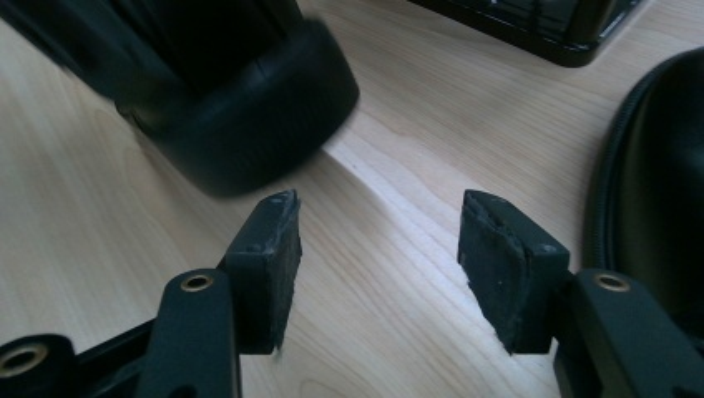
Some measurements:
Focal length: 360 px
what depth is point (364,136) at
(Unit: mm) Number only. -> 217
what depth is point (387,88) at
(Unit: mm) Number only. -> 231
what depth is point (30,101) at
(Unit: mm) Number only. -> 304
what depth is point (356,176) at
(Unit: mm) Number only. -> 206
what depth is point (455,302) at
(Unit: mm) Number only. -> 165
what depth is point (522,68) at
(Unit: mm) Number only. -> 217
